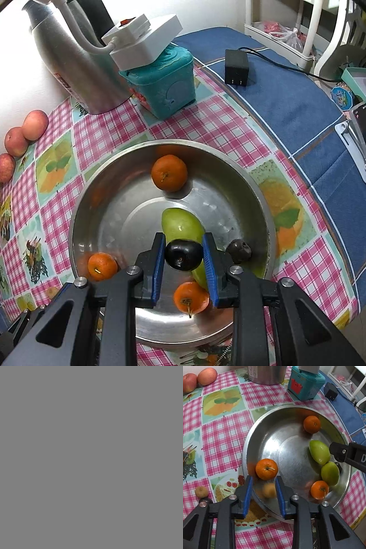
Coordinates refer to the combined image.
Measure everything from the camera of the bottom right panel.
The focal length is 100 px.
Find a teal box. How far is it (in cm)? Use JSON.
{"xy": [305, 383], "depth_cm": 18.1}
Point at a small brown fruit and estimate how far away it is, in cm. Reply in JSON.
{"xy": [269, 490], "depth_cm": 16.3}
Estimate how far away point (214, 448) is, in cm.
19.1
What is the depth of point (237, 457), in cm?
18.8
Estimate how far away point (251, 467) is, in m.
0.16
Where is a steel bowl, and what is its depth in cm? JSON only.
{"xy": [248, 441], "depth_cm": 16.3}
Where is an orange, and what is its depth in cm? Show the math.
Pixel: (266, 469)
Endpoints: (256, 472), (277, 466)
Size in the image = √((277 - 256)² + (472 - 466)²) = 22 px
Real size ≈ 3.6 cm
Distance = focal length · real size / size in the image = 100 · 3.6 / 22 = 16.4 cm
